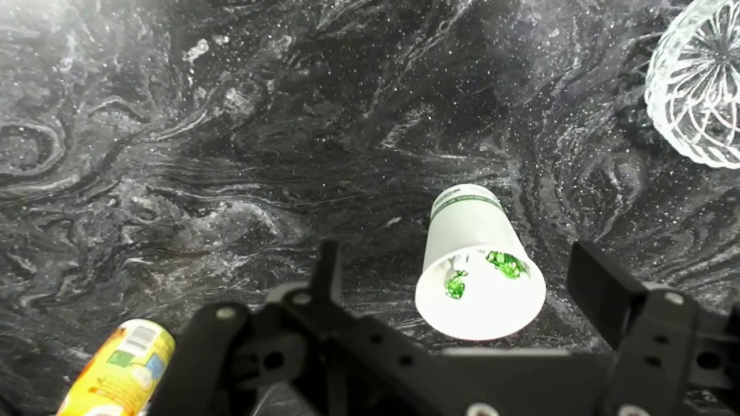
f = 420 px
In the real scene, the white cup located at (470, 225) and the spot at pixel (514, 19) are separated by 0.150 m, point to point.
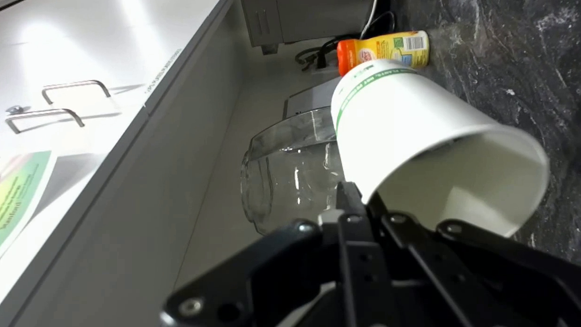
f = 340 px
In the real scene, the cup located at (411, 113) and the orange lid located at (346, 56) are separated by 0.561 m, point to point.
